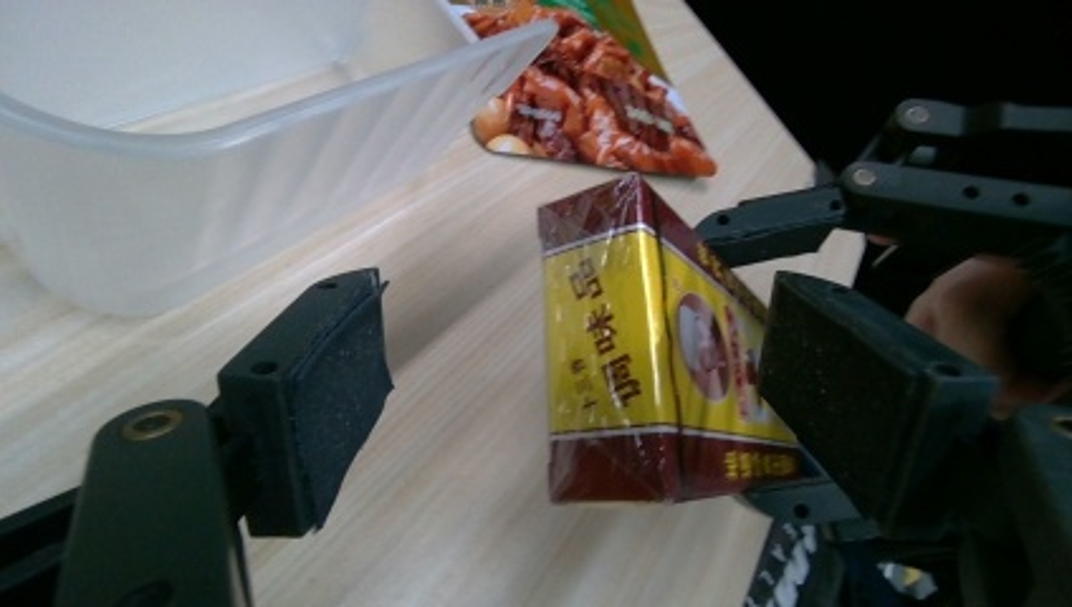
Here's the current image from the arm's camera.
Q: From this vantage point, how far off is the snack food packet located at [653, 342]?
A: 3.8 in
